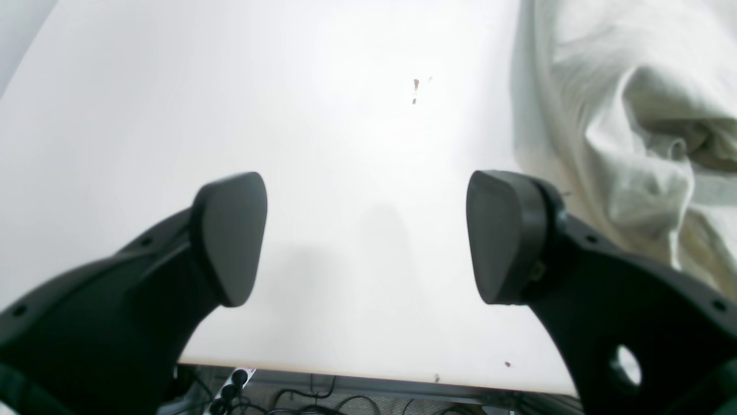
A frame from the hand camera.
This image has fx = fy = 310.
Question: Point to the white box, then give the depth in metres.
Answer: I can't see the white box here.

